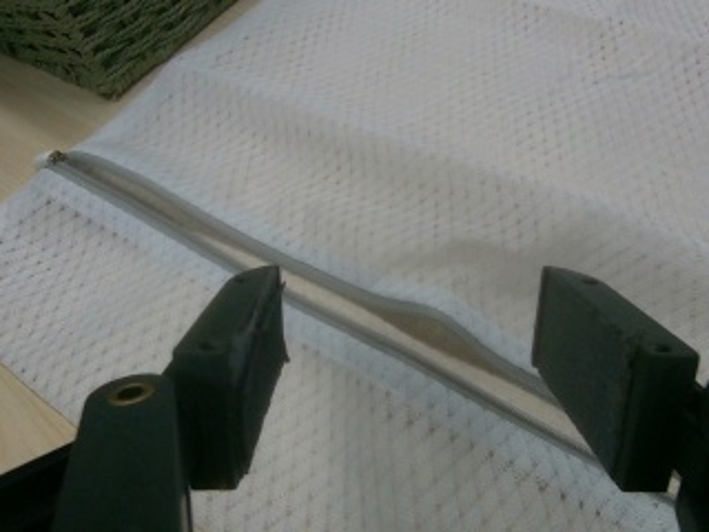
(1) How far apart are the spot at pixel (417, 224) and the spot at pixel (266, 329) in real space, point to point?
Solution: roughly 11.8 centimeters
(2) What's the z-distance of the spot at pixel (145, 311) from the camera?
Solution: roughly 18.5 centimeters
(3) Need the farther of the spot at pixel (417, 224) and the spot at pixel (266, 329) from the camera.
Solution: the spot at pixel (417, 224)
